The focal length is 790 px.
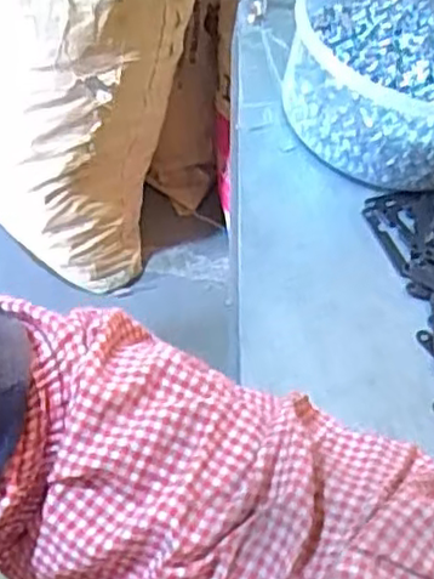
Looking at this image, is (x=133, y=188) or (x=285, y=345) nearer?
(x=285, y=345)

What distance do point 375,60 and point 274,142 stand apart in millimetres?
76

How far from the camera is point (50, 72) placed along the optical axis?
1185mm

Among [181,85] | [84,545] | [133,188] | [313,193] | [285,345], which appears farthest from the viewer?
[181,85]

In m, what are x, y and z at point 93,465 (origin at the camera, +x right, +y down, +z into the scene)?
(-0.044, 0.063, 0.277)

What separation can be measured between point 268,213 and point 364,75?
10.1cm

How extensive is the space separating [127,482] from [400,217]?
268mm

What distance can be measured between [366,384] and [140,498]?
15.7cm

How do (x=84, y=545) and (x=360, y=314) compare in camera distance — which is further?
(x=360, y=314)

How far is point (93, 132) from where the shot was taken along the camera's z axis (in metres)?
1.266

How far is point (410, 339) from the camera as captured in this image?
42.4cm

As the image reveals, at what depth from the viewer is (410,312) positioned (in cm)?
43.6

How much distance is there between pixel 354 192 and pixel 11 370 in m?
0.277

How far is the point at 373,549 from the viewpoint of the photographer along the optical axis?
258 millimetres

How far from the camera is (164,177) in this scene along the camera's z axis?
161.8 cm

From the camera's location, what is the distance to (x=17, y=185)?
1311 mm

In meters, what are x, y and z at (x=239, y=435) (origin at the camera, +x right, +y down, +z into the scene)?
(0.008, 0.055, 0.293)

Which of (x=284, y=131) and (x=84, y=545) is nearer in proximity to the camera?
(x=84, y=545)

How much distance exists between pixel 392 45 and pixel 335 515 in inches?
12.97

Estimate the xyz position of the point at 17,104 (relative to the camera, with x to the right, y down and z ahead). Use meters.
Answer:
(-0.311, -0.284, 1.240)

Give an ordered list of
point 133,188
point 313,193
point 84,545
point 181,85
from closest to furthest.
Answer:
1. point 84,545
2. point 313,193
3. point 133,188
4. point 181,85

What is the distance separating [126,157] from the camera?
4.400 ft

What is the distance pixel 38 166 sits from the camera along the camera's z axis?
1278mm
